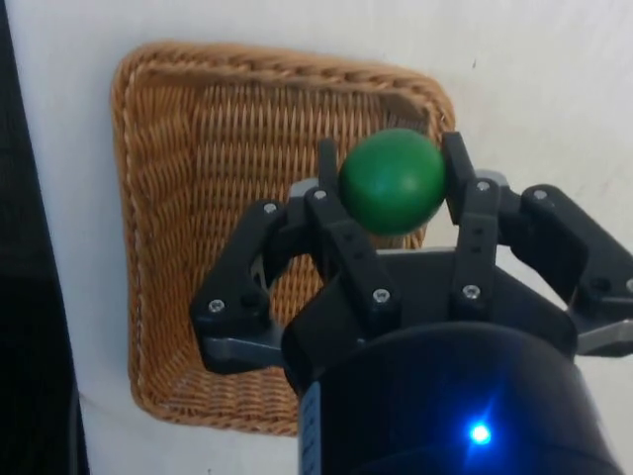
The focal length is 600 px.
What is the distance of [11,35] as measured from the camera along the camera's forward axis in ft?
1.256

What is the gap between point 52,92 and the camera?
1.314 ft

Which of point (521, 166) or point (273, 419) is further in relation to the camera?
point (273, 419)

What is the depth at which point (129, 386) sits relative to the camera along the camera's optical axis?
0.542 m

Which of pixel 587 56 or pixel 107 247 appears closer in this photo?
pixel 587 56

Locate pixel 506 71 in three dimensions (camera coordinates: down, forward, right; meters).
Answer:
(-0.112, 0.386, 0.120)

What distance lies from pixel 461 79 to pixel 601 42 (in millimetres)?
87

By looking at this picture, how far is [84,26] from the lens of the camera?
14.84 inches

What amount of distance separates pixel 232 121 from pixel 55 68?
0.389ft

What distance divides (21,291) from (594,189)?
1177 mm

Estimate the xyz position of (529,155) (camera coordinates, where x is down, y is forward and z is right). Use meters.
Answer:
(-0.063, 0.417, 0.145)

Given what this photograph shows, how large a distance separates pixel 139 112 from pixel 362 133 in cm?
13.9

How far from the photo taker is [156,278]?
1.364ft

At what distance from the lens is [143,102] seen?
352 mm

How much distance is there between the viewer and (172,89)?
367mm

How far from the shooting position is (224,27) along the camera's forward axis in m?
0.375

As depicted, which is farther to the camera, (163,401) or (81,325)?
(81,325)

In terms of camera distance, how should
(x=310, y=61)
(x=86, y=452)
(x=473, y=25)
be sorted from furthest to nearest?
(x=86, y=452) → (x=473, y=25) → (x=310, y=61)

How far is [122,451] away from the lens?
588 millimetres

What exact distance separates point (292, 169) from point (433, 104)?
0.380ft

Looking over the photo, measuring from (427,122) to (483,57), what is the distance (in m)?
0.079

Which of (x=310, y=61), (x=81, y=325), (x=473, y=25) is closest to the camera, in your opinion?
(x=310, y=61)

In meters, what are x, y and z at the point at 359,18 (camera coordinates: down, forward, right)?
(-0.141, 0.370, 0.025)
